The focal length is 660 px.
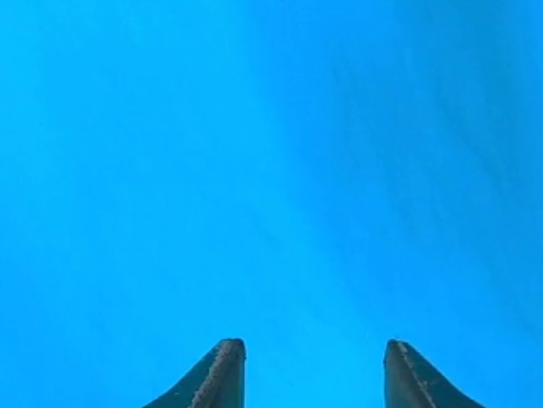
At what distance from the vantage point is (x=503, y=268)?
280 mm

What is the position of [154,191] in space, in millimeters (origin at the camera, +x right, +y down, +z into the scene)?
(-57, -6, 330)

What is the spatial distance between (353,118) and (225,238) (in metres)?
0.083

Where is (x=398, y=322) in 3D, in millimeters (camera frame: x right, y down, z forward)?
(58, 55, 297)

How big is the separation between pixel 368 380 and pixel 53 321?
0.171 meters

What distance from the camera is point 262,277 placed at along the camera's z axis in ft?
1.036

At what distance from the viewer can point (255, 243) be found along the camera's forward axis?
315mm

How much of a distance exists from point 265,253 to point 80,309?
0.109 meters

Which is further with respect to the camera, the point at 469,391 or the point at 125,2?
the point at 125,2

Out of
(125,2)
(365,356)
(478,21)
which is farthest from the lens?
(125,2)

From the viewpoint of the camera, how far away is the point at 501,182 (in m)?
0.277

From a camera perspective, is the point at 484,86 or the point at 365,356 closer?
the point at 484,86

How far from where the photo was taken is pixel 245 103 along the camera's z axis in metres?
0.310

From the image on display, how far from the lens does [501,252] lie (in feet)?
0.917

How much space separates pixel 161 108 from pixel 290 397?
15.2 centimetres

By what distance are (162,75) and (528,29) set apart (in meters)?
0.164

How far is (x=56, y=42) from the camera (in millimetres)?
338

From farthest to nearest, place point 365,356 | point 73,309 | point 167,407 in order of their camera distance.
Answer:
point 73,309
point 365,356
point 167,407

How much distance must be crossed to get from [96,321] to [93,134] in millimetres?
96

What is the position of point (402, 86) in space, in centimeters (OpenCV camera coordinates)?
(5.6, -5.0, 28.7)

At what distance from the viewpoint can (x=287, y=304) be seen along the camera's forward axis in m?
0.313

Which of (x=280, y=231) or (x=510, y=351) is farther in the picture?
(x=280, y=231)

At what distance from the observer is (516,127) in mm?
273
